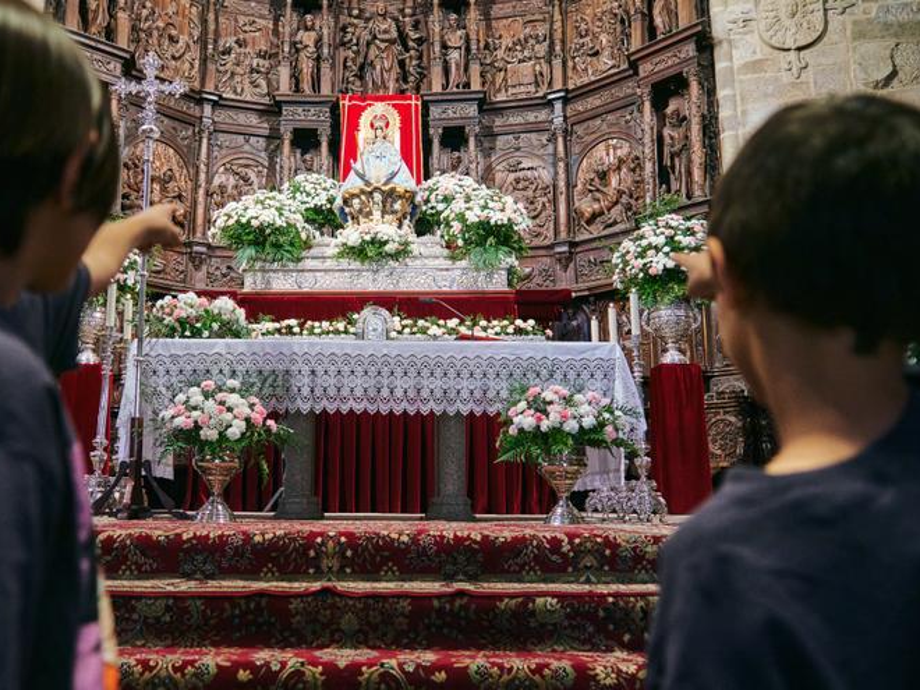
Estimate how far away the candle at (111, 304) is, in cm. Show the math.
Opposite edges: (112, 282), (110, 331)
Real size ≈ 27.4 cm
Size in pixels = √((112 − 110)² + (331 − 282)²) = 49 px
Focal length ≈ 800 px
Distance from the camera = focal length × real size ÷ size in pixels = 800 × 27.4 ÷ 49 = 447.3 cm
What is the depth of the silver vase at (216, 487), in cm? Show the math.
Opposite edges: (217, 459), (217, 523)
Real size ≈ 34.7 cm
Size in pixels = 523 − 459 = 64 px
Distance from the camera = focal length × real size ÷ size in pixels = 800 × 34.7 ÷ 64 = 433.8 cm
